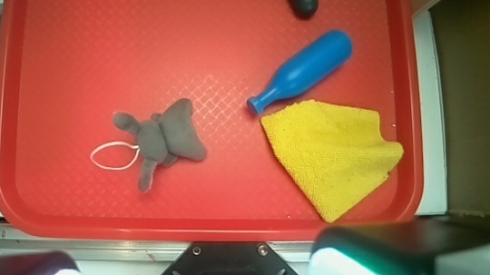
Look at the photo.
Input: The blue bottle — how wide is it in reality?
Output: It measures about 3.3 cm.
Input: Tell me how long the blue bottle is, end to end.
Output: 11.8 cm or so.
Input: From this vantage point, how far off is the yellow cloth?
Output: It's about 26.3 cm away.
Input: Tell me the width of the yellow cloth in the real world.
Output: Best guess: 10.6 cm.
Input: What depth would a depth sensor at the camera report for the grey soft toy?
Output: Maybe 27.2 cm.
